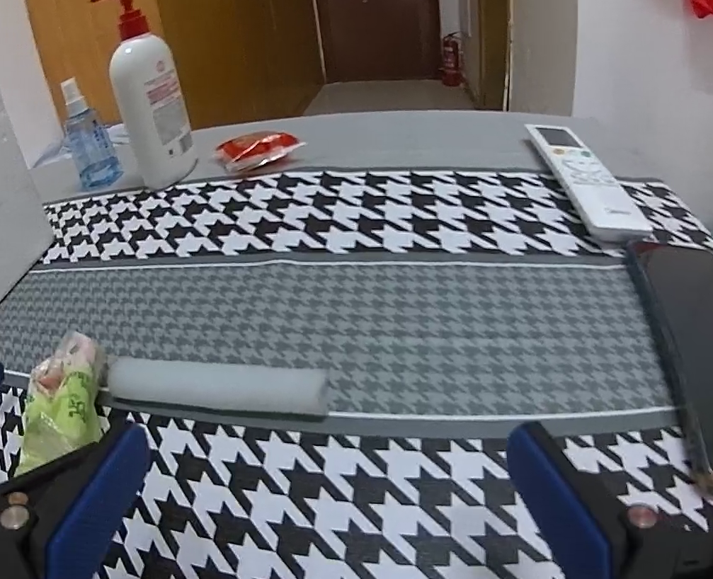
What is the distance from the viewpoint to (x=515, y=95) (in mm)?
1742

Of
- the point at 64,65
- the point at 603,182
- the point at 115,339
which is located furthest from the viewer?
the point at 64,65

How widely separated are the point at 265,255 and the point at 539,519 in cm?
22.2

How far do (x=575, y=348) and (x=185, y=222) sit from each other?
0.282 m

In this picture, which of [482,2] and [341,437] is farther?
[482,2]

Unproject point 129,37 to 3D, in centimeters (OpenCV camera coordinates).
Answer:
(-19.3, -22.3, 29.4)

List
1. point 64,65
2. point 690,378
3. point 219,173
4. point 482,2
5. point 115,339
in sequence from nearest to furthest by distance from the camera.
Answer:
1. point 690,378
2. point 115,339
3. point 219,173
4. point 64,65
5. point 482,2

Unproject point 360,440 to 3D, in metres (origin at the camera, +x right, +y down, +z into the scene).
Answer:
(0.002, 0.060, 0.166)

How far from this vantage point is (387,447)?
0.163 meters

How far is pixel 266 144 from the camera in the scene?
0.360 metres

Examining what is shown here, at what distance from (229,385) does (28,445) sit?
9.6 cm

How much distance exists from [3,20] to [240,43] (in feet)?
3.673

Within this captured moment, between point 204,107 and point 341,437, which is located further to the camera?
point 204,107

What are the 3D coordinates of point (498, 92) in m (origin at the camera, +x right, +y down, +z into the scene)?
(0.911, -1.238, 2.435)

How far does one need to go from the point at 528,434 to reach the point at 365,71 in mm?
3911

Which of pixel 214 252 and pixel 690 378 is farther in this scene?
pixel 214 252

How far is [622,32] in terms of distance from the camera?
0.902m

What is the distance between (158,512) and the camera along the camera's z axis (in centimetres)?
14.3

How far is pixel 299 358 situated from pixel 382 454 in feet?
0.211

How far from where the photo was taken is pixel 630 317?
0.664 feet

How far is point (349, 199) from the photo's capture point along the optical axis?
1.037 ft

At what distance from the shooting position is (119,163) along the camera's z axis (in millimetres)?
422

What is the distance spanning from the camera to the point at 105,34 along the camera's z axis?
3.753 feet
